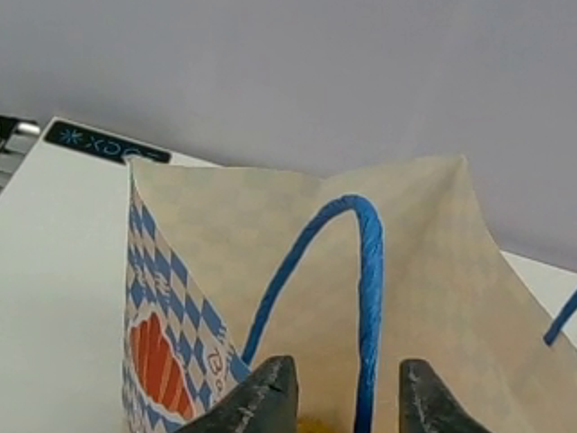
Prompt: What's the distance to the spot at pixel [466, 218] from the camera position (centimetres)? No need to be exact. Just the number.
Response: 31

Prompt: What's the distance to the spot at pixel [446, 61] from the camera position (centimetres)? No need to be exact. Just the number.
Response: 60

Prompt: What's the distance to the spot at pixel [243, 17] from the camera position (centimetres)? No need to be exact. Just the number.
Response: 60

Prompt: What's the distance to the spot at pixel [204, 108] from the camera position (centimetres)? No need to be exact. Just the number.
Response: 67

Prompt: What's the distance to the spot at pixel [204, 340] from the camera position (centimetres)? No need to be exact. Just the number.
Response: 25

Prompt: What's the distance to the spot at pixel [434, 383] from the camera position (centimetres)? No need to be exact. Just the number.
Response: 12

